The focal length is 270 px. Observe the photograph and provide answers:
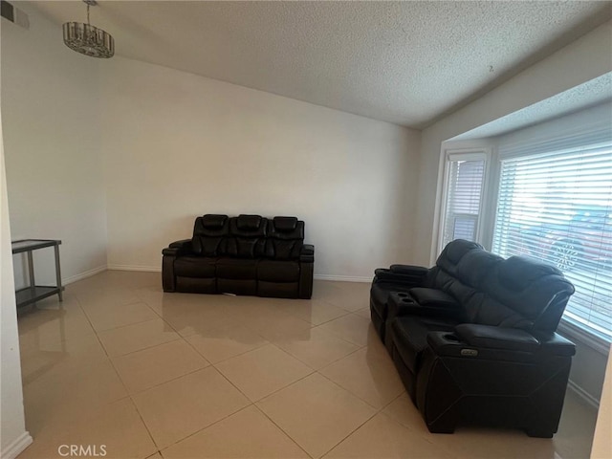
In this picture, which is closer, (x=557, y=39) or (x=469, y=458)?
(x=469, y=458)

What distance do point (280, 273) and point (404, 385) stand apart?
2.09 meters

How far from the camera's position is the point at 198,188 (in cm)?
459

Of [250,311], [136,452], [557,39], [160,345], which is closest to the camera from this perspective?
[136,452]

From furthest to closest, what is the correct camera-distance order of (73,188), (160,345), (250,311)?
(73,188)
(250,311)
(160,345)

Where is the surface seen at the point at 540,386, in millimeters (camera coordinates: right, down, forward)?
(1407, 943, 1632)

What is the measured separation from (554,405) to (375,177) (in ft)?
11.6

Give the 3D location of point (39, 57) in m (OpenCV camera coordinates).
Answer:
(-3.35, -2.16, 3.43)

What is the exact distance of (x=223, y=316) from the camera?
10.3 ft

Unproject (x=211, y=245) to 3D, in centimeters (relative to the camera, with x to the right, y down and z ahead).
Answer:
(-144, 24, 415)

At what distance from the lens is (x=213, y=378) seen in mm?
2072

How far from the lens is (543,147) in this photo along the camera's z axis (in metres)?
2.64

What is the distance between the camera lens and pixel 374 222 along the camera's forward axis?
4645mm

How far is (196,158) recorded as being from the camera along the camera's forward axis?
4539mm

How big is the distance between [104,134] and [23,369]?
372 centimetres

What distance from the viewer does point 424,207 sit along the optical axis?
4.35 m

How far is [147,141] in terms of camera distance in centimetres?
449

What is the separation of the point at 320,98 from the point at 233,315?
3.24 m

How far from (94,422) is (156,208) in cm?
357

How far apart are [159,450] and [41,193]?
3.73 metres

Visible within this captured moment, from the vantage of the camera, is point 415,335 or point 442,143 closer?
point 415,335

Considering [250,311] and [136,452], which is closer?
[136,452]
